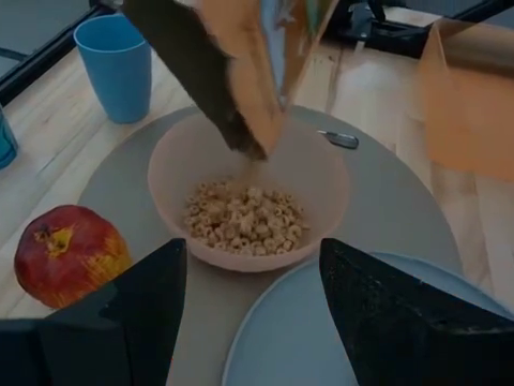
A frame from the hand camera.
From the TCP, which is closer: the bowl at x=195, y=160 or the grey-blue plate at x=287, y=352? Reply in plain English. Answer: It would be the grey-blue plate.
How much does the wrist need to advance for the fingertips to be even with the apple? Reply in plain English. Answer: 103 millimeters ahead.
Where's the light-blue cup relative to you, gripper frame, all three ways? Reply in plain English. Answer: 129 millimeters to the left, 66 millimeters up and 274 millimeters forward, gripper frame.
The apple: left or right of the hand? Reply in plain English. Answer: For the apple, it's left.
